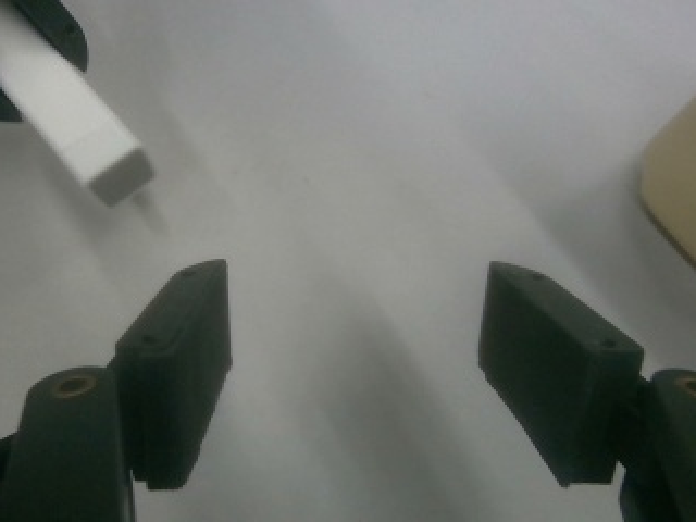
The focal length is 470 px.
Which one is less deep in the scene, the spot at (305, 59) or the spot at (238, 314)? spot at (238, 314)
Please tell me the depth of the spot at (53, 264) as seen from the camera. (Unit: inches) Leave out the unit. 5.7
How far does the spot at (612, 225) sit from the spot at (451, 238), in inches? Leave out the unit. 2.2
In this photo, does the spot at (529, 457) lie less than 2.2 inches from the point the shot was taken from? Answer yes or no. No.
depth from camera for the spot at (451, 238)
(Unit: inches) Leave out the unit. 6.3
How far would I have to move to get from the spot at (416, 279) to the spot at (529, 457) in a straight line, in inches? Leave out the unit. 2.3
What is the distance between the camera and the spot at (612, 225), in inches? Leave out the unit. 6.5
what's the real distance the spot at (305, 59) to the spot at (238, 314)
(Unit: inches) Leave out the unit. 4.1
